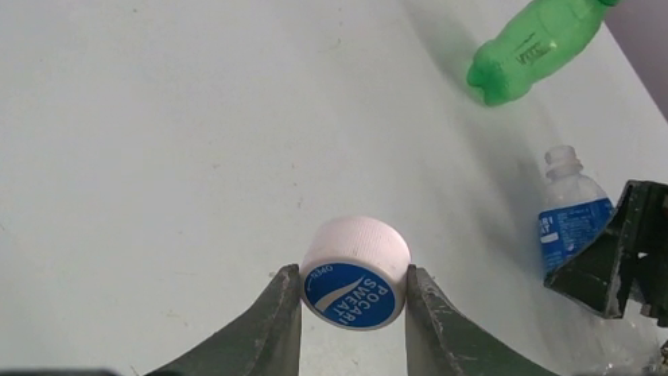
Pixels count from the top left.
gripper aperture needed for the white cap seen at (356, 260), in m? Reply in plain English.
Side to side, the width of the white cap seen at (356, 260) is about 0.027 meters.

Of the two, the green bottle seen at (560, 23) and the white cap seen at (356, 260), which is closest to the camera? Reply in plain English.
From the camera's viewpoint, the closer of the green bottle seen at (560, 23) and the white cap seen at (356, 260) is the white cap.

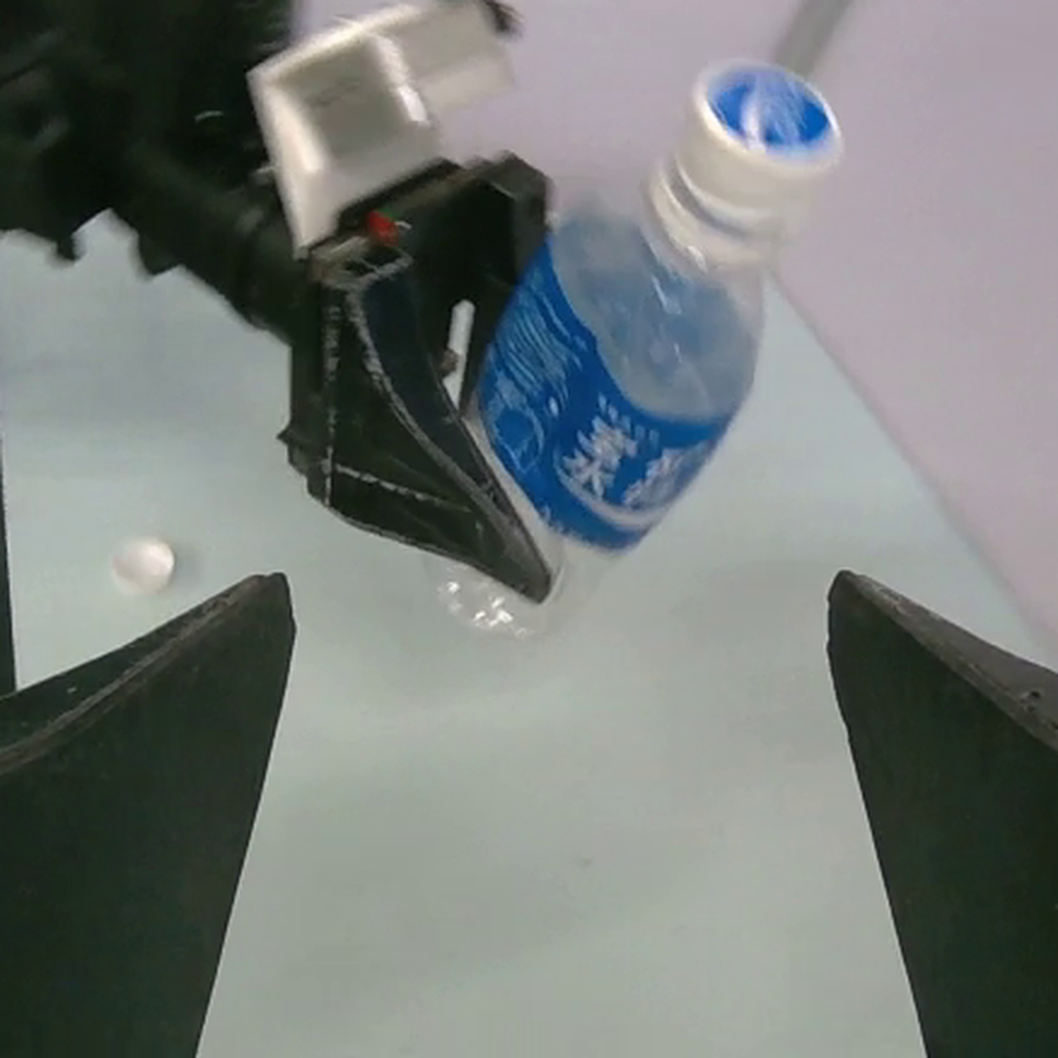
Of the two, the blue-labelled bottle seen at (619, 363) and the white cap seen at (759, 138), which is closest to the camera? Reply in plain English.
From the camera's viewpoint, the closer of the blue-labelled bottle seen at (619, 363) and the white cap seen at (759, 138) is the white cap.

